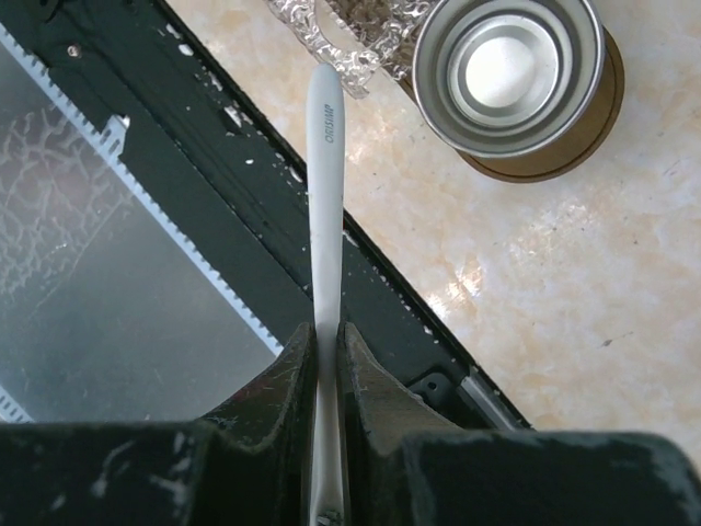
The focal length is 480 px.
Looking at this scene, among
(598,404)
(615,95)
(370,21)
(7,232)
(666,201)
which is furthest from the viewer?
(7,232)

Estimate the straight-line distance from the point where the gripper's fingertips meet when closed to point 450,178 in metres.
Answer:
0.21

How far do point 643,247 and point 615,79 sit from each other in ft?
0.37

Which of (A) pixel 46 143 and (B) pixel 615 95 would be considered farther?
(A) pixel 46 143

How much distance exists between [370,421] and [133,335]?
447mm

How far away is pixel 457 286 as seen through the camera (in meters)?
0.36

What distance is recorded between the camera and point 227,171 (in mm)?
377

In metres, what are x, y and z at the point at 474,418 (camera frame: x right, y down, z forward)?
(0.099, 0.124, 0.378)

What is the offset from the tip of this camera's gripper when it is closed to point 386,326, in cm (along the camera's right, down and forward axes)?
(3.5, 2.9, 23.4)

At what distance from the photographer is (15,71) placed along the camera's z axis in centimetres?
39.9

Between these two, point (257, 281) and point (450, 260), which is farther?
point (257, 281)

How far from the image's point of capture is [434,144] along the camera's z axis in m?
0.33

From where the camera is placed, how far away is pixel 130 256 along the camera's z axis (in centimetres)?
42.9

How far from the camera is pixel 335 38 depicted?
0.729ft

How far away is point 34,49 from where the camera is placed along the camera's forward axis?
1.268 ft

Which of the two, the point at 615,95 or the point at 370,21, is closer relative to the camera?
the point at 370,21

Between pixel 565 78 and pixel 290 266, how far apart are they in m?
0.24

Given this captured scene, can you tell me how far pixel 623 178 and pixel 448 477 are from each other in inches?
12.75

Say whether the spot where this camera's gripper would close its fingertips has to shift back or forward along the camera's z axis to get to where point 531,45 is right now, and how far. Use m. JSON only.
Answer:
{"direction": "forward", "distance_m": 0.118}

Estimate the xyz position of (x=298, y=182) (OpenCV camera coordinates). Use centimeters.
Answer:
(-4.0, -6.2, 36.4)

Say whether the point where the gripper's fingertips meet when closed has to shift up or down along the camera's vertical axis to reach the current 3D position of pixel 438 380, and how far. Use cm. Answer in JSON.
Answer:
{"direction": "down", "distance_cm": 7.3}

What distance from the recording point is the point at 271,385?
93 mm

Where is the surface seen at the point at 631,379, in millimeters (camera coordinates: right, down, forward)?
(204, 85, 344)

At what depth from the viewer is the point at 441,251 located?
35.2 cm

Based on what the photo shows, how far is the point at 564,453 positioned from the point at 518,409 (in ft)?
1.24

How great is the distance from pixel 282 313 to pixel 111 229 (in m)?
0.18

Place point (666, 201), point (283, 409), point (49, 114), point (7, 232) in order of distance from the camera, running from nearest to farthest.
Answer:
point (283, 409) < point (666, 201) < point (49, 114) < point (7, 232)
